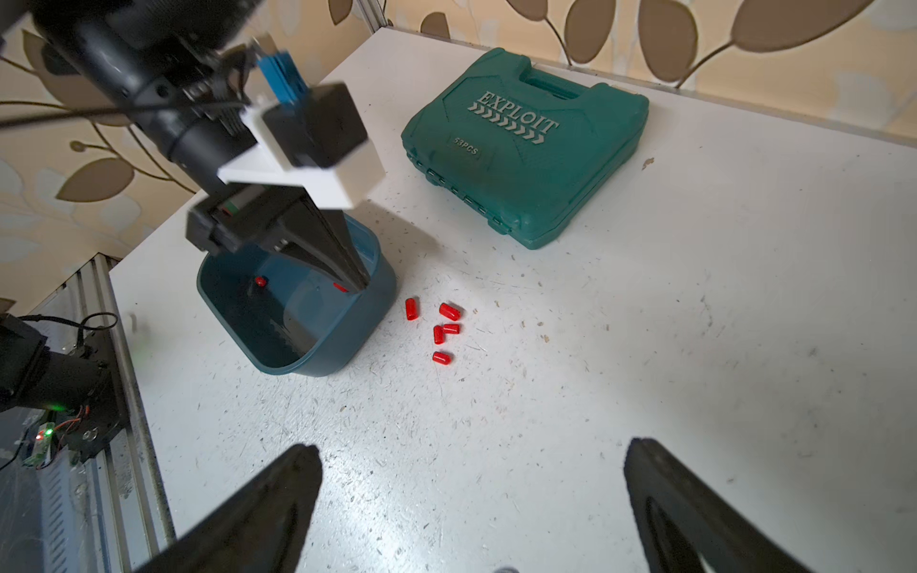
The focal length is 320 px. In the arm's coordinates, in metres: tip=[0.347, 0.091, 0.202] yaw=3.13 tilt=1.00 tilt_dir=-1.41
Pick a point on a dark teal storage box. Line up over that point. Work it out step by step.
Dark teal storage box: pixel (297, 325)
Where the gripper would land: (529, 472)
Offset right in the image: about -0.269 m
Offset up in the image: about 0.147 m
Image right, in the arm's axes = (cos(yaw), sin(yaw)) = (cos(3.13), sin(3.13)) = (-1.000, 0.012)
Image up, in the arm's axes = (-sin(yaw), cos(yaw)) = (-0.012, -1.000)
Move = offset right * image right + offset up * image up = -0.269 * (-1.000, 0.012) + 0.147 * (-0.012, -1.000) = (0.267, -0.150) m
New position = tip + move = (0.347, 0.091) + (0.267, -0.150) = (0.614, -0.059) m
Distance to move = sqrt(0.267^2 + (-0.150)^2) = 0.306 m
Lined up before moving (within 0.02 m)? 0.306 >= 0.02, so no
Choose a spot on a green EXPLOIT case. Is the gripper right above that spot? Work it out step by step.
Green EXPLOIT case: pixel (523, 138)
Where the gripper would land: (529, 472)
Offset right in the image: about 0.027 m
Offset up in the image: about 0.297 m
Image right, in the arm's axes = (cos(yaw), sin(yaw)) = (cos(3.13), sin(3.13)) = (-1.000, 0.012)
Image up, in the arm's axes = (-sin(yaw), cos(yaw)) = (-0.012, -1.000)
Move = offset right * image right + offset up * image up = 0.027 * (-1.000, 0.012) + 0.297 * (-0.012, -1.000) = (-0.031, -0.297) m
New position = tip + move = (0.347, 0.091) + (-0.031, -0.297) = (0.316, -0.206) m
Distance to move = sqrt((-0.031)^2 + (-0.297)^2) = 0.299 m
Lined up (within 0.02 m)? 0.299 >= 0.02, so no
